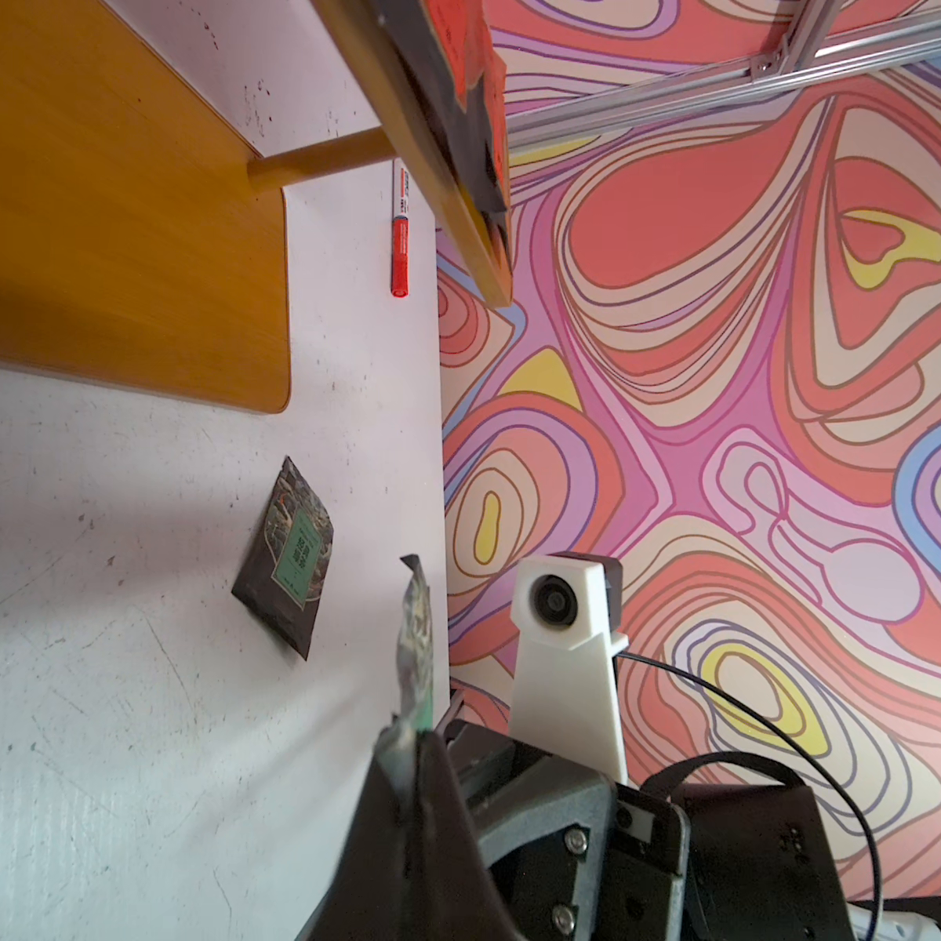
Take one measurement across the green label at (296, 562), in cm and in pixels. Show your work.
Actual size ≈ 4.6 cm
Opposite edges: (287, 593), (309, 519)
Apparent size = sqrt((309 - 287)^2 + (593 - 519)^2) = 77 px
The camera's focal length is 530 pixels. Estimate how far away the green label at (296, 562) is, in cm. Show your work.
Depth = focal length * actual size / apparent size = 530 * 4.6 / 77 = 31.7 cm
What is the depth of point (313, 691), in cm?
34.1
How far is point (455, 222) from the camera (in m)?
0.171
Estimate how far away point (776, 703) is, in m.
0.609
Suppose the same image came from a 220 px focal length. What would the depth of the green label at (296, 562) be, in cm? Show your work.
Depth = focal length * actual size / apparent size = 220 * 4.6 / 77 = 13.1 cm
